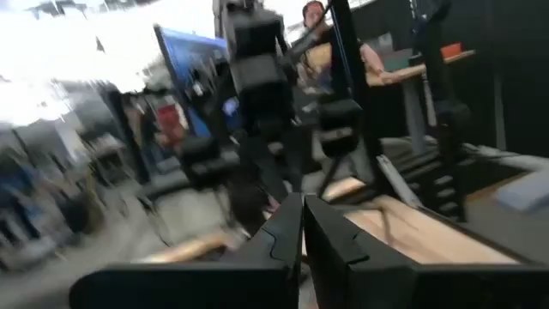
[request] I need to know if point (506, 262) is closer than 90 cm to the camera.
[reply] Yes.
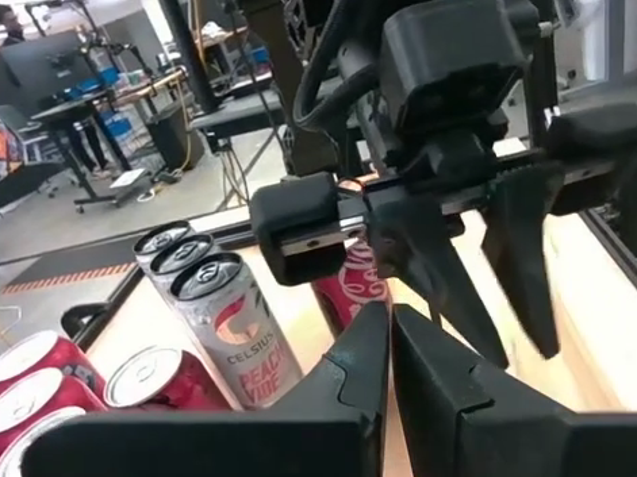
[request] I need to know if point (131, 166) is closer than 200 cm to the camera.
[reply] No.
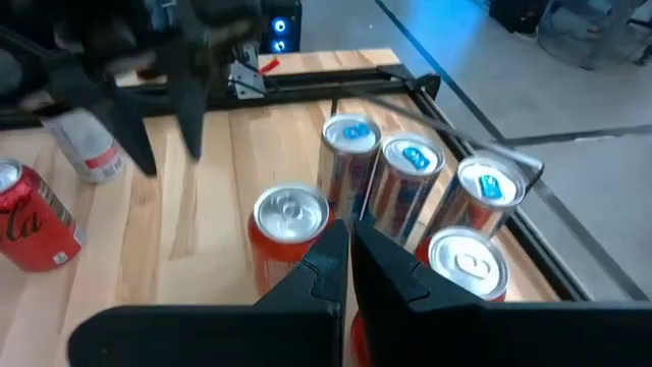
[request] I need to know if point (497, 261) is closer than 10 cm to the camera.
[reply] No.
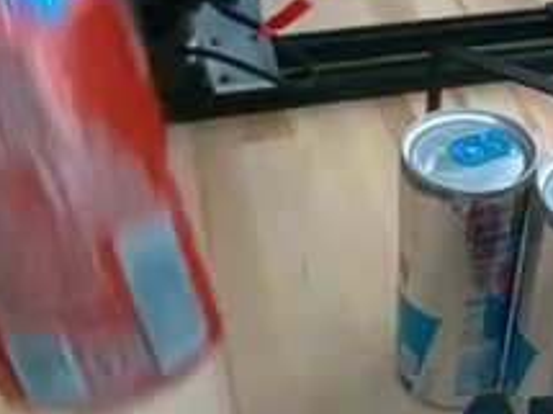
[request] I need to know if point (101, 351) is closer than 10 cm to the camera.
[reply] No.
